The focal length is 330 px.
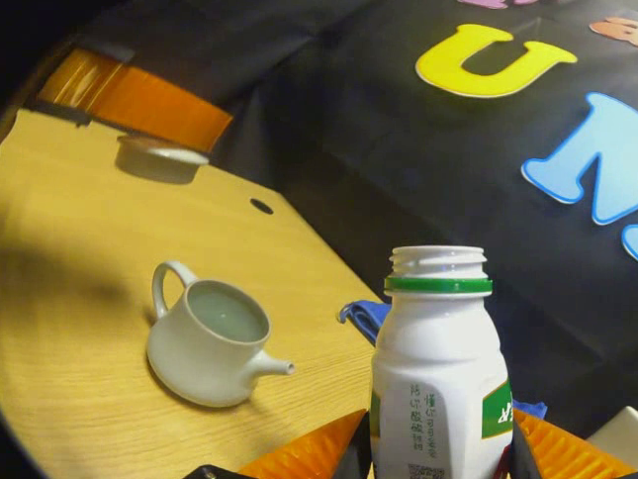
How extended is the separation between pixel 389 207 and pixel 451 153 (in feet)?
0.65

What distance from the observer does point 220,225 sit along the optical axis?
0.56m

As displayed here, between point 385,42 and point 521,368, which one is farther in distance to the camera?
point 385,42

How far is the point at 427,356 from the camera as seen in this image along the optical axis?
0.09m

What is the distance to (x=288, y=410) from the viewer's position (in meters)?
0.23

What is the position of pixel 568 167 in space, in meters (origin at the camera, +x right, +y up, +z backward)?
(0.416, 0.164, -0.414)

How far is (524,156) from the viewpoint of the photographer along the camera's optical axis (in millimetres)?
470

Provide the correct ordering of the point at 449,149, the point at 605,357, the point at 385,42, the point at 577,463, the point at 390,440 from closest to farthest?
the point at 577,463 < the point at 390,440 < the point at 605,357 < the point at 449,149 < the point at 385,42

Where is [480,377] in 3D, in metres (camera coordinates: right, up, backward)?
(0.050, -0.052, -0.084)

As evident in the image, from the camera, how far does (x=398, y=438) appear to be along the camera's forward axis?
8.9cm

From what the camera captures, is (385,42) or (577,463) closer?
(577,463)

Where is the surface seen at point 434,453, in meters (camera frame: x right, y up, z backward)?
(0.033, -0.083, -0.079)

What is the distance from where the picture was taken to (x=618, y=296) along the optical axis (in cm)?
32.7

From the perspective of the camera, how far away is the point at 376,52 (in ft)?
2.65

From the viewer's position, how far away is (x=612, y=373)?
30.1 centimetres

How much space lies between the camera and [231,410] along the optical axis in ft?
0.67

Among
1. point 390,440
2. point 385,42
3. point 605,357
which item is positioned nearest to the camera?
point 390,440

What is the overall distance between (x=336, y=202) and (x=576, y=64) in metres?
0.70

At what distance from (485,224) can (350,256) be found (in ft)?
1.08

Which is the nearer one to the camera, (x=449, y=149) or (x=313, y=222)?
(x=449, y=149)

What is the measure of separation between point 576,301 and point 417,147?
472 millimetres

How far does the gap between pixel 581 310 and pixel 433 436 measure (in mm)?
477

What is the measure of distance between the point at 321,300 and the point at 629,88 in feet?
2.61
